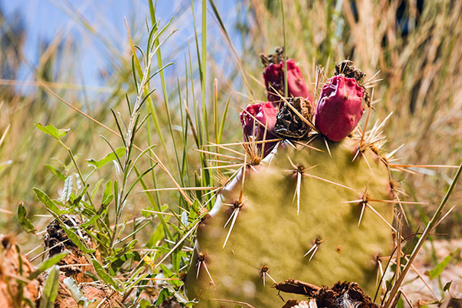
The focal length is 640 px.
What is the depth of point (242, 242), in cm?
34.9
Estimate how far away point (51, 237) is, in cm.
34.9
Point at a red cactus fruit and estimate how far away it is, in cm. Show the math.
Pixel: (339, 108)
Edge pixels: (330, 139), (347, 78)
Apparent span = √((347 − 330)² + (139 − 78)²) = 63 px
True span ≈ 3.6 cm
Distance from the camera = focal length × true span / apparent span = 640 × 3.6 / 63 = 36.6 cm
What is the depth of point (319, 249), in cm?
35.9
